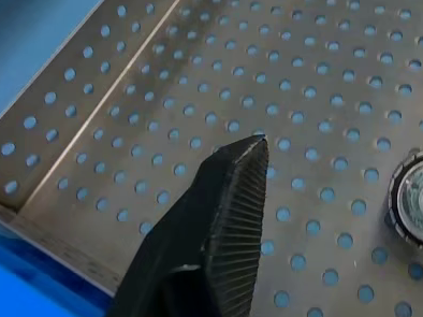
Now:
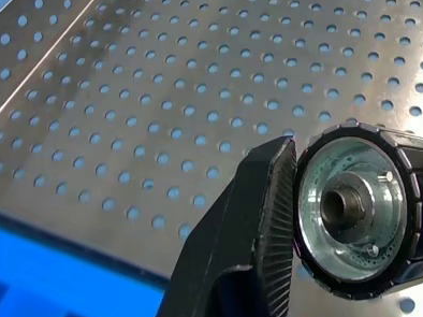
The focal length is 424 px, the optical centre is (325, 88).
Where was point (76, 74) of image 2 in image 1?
[159, 90]
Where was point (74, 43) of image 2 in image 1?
[157, 53]
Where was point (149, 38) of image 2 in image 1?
[237, 50]
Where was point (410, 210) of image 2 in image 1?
on the gripper
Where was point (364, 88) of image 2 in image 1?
out of view
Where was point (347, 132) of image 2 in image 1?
on the gripper
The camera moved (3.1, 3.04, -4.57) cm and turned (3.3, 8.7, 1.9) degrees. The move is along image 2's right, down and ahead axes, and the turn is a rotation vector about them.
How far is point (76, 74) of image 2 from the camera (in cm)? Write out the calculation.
In image 1: (159, 90)
Lens distortion: small
Without the rotation = (159, 90) rotated by (-3.3, -8.7, -1.9) degrees = (79, 123)
Parallax in y = 123 - 74 = 49 px
Pixels from centre = 123 - 88 = 35 px
Depth = (focal length · move down - pixels from centre · move ahead) / parallax = (424 · 3.04 - 35 · (-4.57)) / 49 = (1288.96 - (-159.95)) / 49 = 1448.91 / 49 = 29.6 cm
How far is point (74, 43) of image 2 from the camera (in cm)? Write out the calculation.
In image 1: (157, 53)
Lens distortion: too large to triangulate
Depth by eye ≈ 31.8 cm
